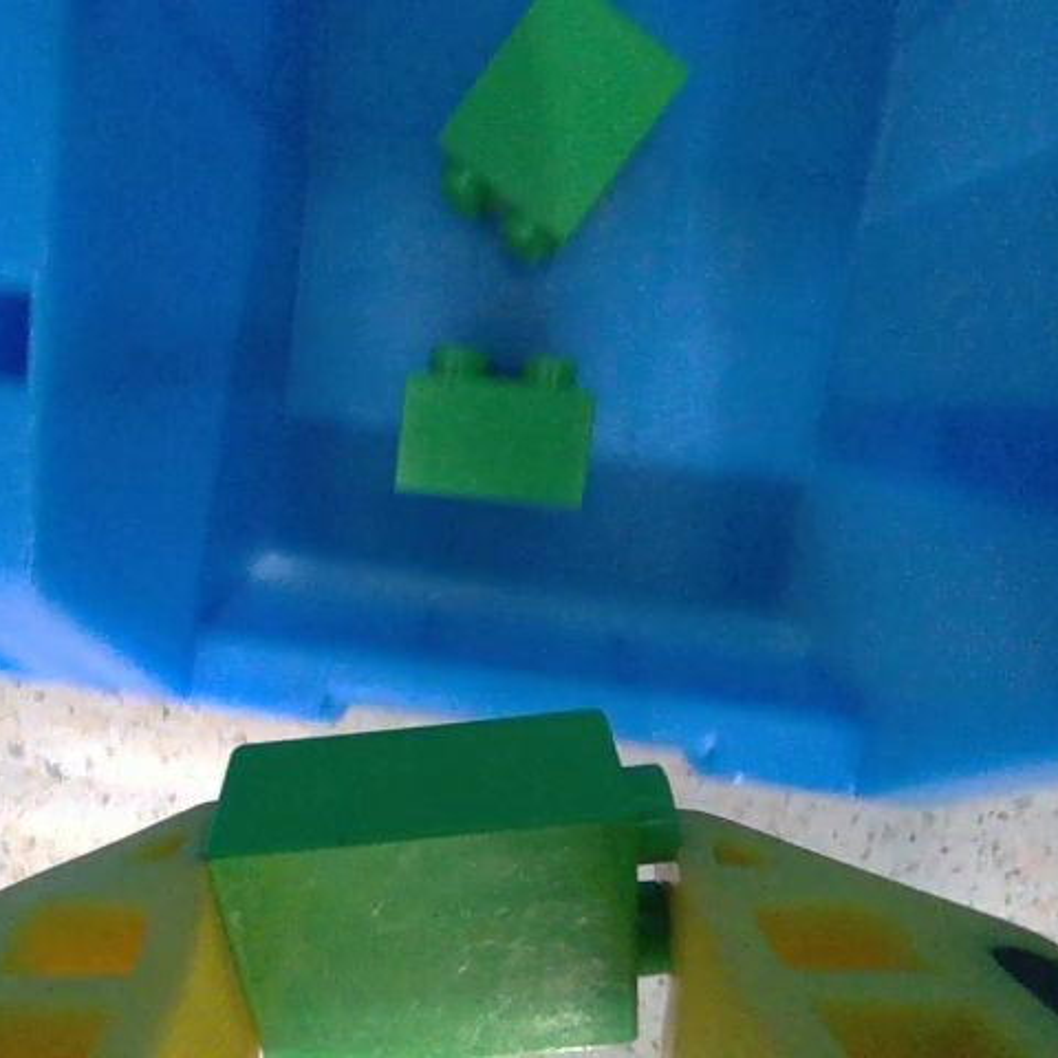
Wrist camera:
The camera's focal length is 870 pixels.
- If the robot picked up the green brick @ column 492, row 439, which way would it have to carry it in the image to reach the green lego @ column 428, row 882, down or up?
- down
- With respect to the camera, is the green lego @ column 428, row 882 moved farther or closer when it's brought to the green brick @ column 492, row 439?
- farther
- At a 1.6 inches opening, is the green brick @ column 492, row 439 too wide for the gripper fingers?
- no
